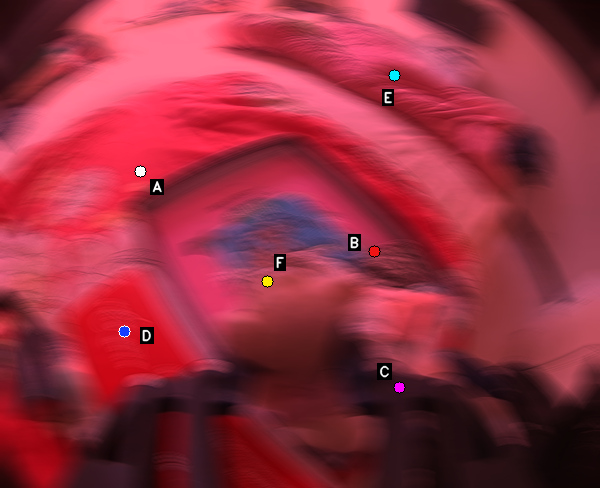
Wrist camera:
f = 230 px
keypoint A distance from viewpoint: 24 cm
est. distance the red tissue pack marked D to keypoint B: 21 cm
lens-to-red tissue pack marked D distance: 9 cm
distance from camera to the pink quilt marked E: 46 cm
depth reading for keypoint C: 6 cm
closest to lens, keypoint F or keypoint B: keypoint F
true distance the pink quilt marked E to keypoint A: 68 cm
